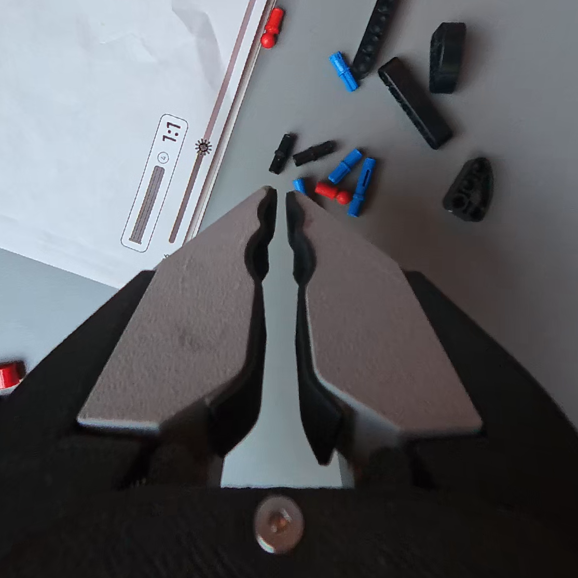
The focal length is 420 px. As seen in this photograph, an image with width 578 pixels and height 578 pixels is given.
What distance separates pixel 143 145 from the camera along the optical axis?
6.25 inches

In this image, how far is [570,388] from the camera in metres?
0.187

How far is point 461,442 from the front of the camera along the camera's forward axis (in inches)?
2.64

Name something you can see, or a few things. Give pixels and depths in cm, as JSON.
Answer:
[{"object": "red pin", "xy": [272, 27], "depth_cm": 14.9}, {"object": "booklet", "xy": [28, 4], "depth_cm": 14.6}]

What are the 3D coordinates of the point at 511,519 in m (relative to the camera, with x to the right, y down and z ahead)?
(0.028, 0.028, 0.058)

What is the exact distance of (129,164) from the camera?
161 millimetres

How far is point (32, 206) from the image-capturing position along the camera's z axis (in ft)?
0.538

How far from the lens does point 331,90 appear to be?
6.27 inches

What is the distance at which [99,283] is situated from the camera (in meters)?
0.172

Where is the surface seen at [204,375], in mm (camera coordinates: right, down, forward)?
(-15, 14, 75)

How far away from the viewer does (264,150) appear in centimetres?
16.4
